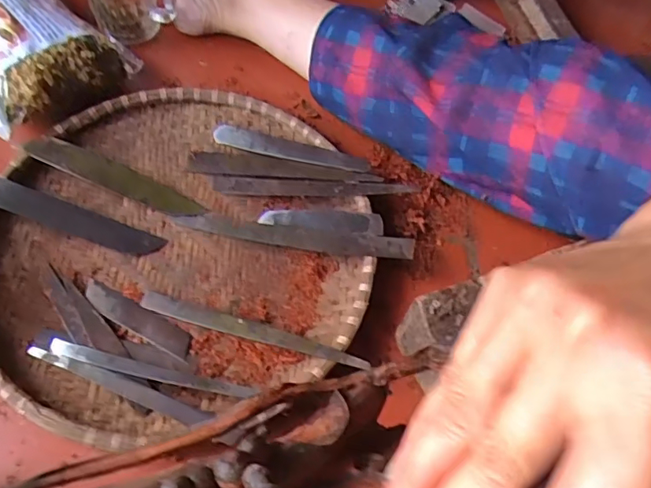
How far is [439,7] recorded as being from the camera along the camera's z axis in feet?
2.15

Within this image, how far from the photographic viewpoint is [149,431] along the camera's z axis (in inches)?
15.71

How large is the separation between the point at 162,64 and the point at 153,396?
0.38 metres

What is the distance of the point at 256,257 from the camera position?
0.49 metres

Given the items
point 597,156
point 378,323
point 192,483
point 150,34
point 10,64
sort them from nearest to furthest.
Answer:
1. point 192,483
2. point 597,156
3. point 378,323
4. point 10,64
5. point 150,34

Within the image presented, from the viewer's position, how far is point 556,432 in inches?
5.91

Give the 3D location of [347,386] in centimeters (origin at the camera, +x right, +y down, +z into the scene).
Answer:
(1.1, 7.3, 27.4)

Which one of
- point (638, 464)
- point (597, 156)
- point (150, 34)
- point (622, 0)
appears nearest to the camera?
point (638, 464)

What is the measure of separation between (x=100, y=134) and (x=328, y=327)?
0.991 feet

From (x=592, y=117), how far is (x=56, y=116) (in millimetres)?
481

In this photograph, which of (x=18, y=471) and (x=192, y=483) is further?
(x=18, y=471)

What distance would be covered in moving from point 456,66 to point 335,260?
0.20 meters

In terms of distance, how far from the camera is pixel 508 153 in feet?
1.41

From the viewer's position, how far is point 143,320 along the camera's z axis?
0.45 metres

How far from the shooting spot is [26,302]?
44.8 cm

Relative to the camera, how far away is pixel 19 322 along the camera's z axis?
43.8cm

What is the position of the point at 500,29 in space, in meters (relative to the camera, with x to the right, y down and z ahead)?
(0.207, -0.255, 0.641)

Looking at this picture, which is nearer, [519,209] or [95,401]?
[95,401]

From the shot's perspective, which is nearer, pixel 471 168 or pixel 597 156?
pixel 597 156

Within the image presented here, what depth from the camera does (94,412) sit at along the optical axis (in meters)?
0.41

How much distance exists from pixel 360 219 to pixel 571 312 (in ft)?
1.12

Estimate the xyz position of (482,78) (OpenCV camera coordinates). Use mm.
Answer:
(132, -140, 455)

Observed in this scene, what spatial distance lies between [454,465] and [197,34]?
0.58m
